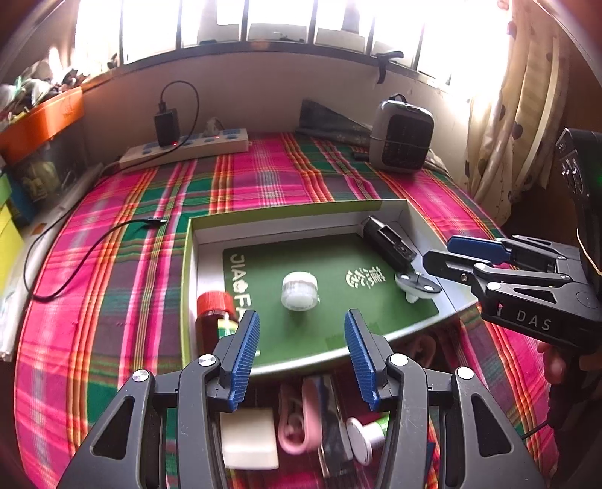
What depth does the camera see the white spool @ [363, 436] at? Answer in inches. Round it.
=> Roughly 4 in from the viewpoint.
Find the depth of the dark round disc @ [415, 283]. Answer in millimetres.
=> 184 mm or so.
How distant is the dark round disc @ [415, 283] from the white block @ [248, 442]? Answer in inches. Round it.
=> Somewhere around 7 in.
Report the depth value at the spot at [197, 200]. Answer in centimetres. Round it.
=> It's 27 cm away.
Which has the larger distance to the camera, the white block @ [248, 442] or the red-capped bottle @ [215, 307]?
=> It would be the red-capped bottle.
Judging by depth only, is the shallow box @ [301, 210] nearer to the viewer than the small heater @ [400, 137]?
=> yes
